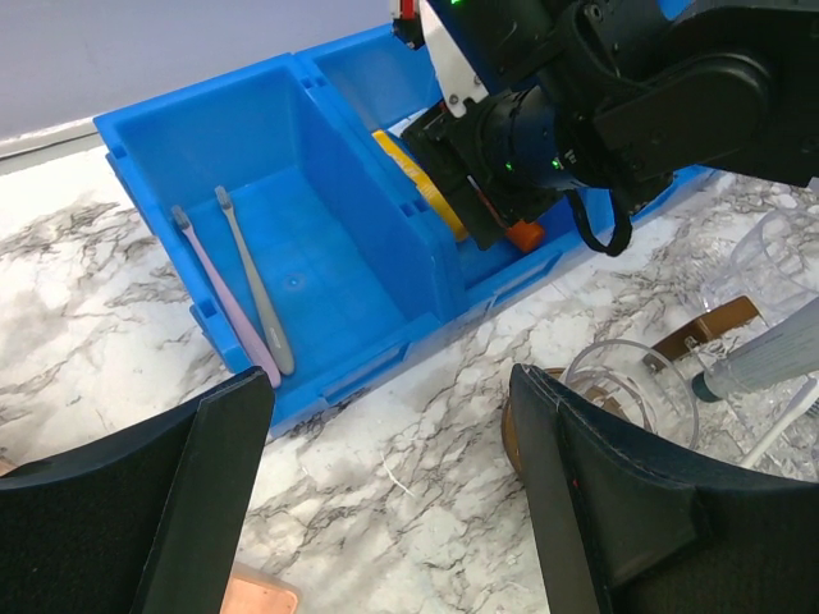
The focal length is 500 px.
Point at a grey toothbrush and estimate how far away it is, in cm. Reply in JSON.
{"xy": [274, 331], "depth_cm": 39.2}
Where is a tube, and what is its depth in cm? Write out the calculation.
Position in the image: (783, 354)
Opposite edges: (753, 340), (779, 382)
Apparent size = √((779 - 753)² + (382 - 340)²) = 49 px
Actual size ≈ 3.3 cm
Depth = focal length × actual size / apparent size = 500 × 3.3 / 49 = 33.7 cm
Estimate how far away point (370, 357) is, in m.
0.348
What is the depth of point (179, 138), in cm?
37.6
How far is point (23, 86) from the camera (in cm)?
42.9
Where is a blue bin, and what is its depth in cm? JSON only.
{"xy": [374, 287], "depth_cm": 42.9}
